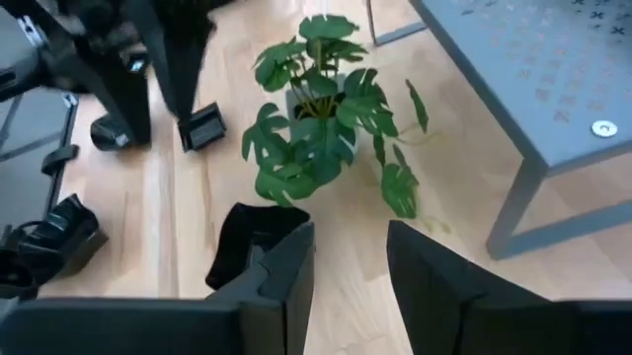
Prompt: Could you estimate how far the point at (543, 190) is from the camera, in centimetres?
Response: Approx. 29.0 cm

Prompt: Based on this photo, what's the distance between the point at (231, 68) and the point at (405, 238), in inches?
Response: Approx. 18.6 in

